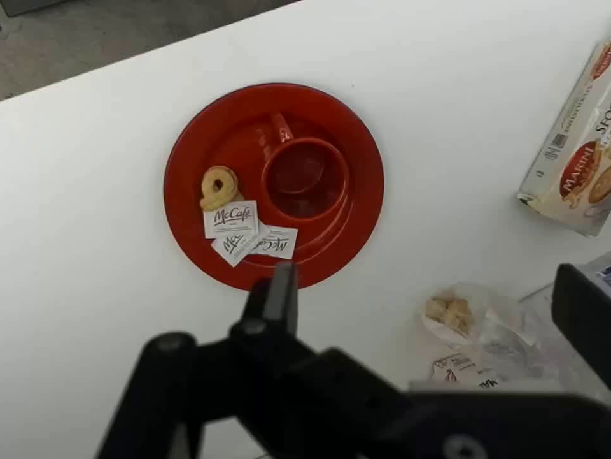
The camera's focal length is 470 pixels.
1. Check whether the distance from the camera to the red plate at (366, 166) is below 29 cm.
no
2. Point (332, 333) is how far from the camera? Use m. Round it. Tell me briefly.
In camera coordinates, point (332, 333) has a depth of 0.65 m.
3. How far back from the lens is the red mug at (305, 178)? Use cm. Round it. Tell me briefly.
Relative to the camera, the red mug at (305, 178) sits at a depth of 55 cm.
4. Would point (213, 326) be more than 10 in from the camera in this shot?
yes
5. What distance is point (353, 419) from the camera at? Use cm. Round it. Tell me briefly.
The estimated depth of point (353, 419) from the camera is 8 cm.
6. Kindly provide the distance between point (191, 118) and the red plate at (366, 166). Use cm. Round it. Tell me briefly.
Measured point to point, point (191, 118) and the red plate at (366, 166) are 21 cm apart.
